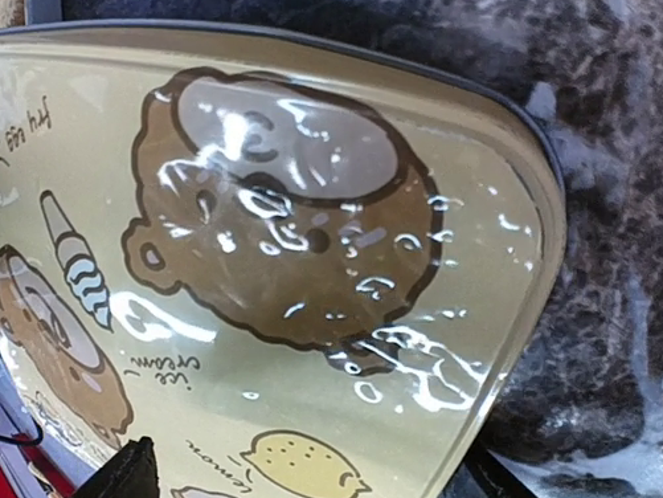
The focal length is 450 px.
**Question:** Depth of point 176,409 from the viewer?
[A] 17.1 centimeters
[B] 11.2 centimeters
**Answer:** [B] 11.2 centimeters

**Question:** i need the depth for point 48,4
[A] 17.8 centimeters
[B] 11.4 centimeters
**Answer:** [B] 11.4 centimeters

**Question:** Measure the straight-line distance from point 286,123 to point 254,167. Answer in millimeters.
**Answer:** 9 millimeters

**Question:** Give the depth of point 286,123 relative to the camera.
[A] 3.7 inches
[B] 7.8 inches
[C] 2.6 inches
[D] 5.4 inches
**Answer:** [C] 2.6 inches

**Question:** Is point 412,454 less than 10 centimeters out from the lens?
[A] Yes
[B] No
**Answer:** [A] Yes

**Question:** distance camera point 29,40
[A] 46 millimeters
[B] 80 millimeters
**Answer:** [B] 80 millimeters

